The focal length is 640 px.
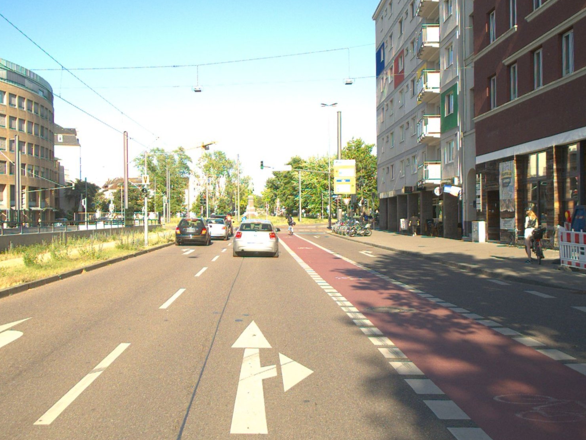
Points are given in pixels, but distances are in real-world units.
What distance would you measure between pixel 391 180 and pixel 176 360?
175ft

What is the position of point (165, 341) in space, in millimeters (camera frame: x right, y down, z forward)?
(-1535, 1399, 7715)

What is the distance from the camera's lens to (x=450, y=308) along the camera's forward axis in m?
11.1

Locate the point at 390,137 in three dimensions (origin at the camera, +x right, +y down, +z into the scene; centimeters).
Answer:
(893, -723, 5889)

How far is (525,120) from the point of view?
28171 mm

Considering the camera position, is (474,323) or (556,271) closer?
(474,323)

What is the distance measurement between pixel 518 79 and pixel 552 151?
513 centimetres

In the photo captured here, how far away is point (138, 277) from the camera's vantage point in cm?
1582

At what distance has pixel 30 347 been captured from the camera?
726cm

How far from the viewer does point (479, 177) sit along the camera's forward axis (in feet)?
112

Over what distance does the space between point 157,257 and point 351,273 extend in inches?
335

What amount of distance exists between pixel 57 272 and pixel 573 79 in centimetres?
1906

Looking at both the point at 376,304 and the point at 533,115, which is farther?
the point at 533,115

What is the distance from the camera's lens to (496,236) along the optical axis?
1303 inches

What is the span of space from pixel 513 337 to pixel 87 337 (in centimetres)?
541

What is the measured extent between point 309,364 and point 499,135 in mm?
26979

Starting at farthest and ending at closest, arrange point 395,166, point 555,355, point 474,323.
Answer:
point 395,166
point 474,323
point 555,355

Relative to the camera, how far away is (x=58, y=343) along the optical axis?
7.53 meters

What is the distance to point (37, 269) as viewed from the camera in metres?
14.9

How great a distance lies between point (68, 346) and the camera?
24.2ft

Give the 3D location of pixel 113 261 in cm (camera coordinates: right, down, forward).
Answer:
(-564, 126, 2005)

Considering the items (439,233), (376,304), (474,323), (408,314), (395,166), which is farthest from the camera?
(395,166)

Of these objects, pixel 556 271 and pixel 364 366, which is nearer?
pixel 364 366
